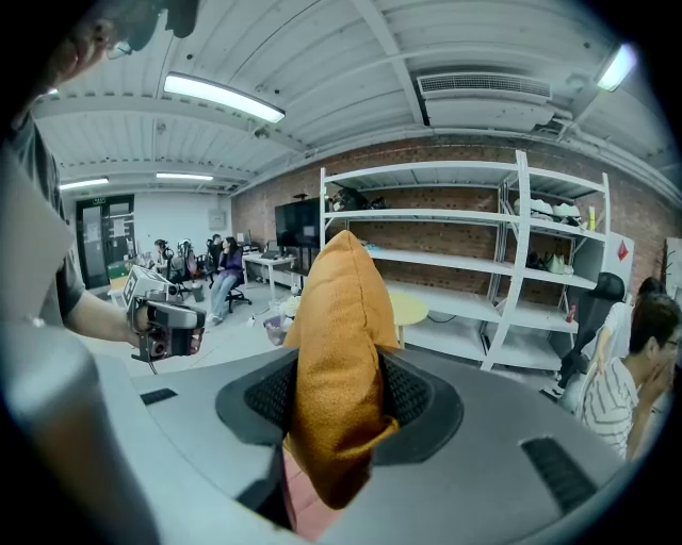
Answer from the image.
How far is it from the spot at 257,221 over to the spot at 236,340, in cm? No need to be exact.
322
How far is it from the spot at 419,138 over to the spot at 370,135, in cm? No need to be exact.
67
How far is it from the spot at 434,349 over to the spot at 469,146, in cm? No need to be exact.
242
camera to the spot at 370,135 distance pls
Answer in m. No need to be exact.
1.84
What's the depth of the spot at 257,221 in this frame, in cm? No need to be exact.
391
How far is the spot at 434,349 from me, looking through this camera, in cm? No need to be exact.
151
